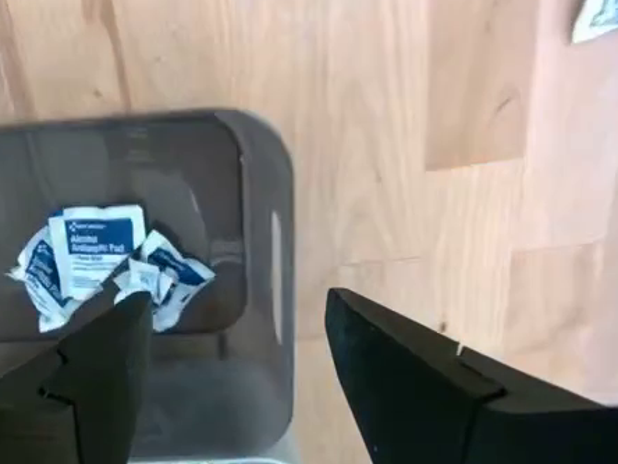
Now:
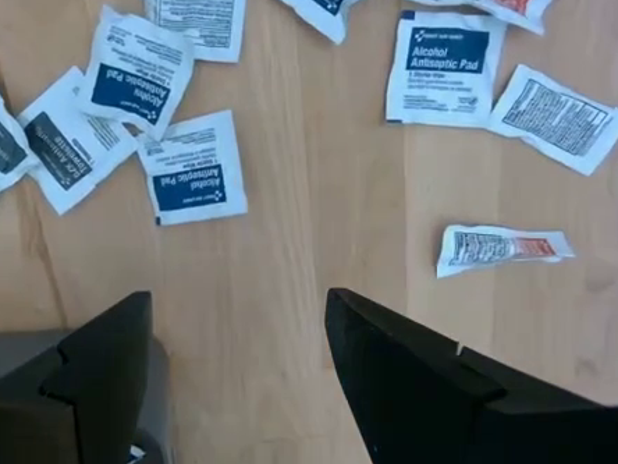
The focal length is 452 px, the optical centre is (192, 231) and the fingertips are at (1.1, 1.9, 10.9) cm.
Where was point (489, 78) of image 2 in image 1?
out of view
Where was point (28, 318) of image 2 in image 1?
[86, 103]
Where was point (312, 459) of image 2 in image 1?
[402, 288]
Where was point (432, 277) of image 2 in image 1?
[564, 46]
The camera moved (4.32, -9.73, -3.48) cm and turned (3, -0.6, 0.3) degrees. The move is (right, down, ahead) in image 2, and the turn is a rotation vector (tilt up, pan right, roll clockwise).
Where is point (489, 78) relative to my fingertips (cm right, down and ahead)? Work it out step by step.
Same point in image 1: out of view, so can't triangulate
Estimated depth: about 20.4 cm
Right of the camera: about 13.6 cm
Down from the camera: about -7.0 cm
Offset = (right, down, depth) - fingertips = (13.6, -7.0, 20.4) - (1.1, 1.9, 10.9) = (12.5, -8.9, 9.5) cm
Would the fingertips close on that exact spot? no
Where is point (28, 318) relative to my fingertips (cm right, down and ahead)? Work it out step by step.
Same point in image 1: (86, 103)
Lens distortion: small
Without the rotation = (86, 103) rotated by (-3, 0.6, -0.3) degrees = (92, 129)
Parallax in y = 129 - 318 = -189 px
Pixels from centre = 129 - 231 = -102 px
Depth = (focal length * move down - pixels from centre * move ahead) / parallax = (452 * (-9.73) - (-102) * (-3.48)) / (-189) = (-4397.96 - 354.96) / (-189) = -4752.92 / (-189) = 25.1 cm
Right of the camera = (x - centre x) * depth / focal length = (28 - 192) * 25.1 / 452 = -9.1 cm
Down from the camera = (y - centre y) * depth / focal length = (318 - 231) * 25.1 / 452 = 4.8 cm
Offset = (right, down, depth) - fingertips = (-9.1, 4.8, 25.1) - (1.1, 1.9, 10.9) = (-10.2, 2.9, 14.2) cm
Would the fingertips close on that exact spot? no
